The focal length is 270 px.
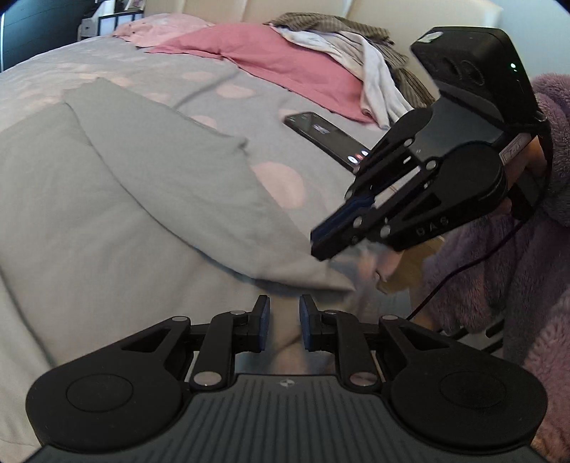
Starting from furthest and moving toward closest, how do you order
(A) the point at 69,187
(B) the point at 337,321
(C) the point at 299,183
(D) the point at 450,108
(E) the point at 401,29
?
(E) the point at 401,29
(C) the point at 299,183
(A) the point at 69,187
(D) the point at 450,108
(B) the point at 337,321

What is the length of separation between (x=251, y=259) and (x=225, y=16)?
1.275 m

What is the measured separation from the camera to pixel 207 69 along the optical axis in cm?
53.2

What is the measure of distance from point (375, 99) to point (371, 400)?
583mm

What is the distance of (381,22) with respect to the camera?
63.4 cm

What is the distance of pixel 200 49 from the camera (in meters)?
0.636

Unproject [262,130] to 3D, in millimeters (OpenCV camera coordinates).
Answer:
(-36, -151, 357)

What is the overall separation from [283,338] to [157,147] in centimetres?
25.0

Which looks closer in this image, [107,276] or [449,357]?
[449,357]

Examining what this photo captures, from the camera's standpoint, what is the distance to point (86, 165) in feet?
0.733

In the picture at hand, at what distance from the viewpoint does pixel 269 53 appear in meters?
0.571

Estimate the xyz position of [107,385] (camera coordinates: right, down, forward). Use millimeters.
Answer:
(-44, 37, 46)

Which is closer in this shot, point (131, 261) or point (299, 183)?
point (131, 261)

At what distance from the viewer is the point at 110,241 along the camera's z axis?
0.177 meters

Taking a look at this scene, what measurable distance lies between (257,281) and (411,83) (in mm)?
743

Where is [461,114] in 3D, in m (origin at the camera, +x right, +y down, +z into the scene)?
(0.108, -0.076, 0.126)

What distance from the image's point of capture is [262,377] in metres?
0.060

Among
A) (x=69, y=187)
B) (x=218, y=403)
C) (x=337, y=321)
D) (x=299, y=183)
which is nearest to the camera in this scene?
(x=218, y=403)

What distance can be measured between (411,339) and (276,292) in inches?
4.82

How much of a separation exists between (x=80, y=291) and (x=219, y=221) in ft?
0.417

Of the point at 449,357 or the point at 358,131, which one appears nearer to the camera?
the point at 449,357

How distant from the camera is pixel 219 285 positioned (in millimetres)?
184

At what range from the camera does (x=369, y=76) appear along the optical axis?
497 mm
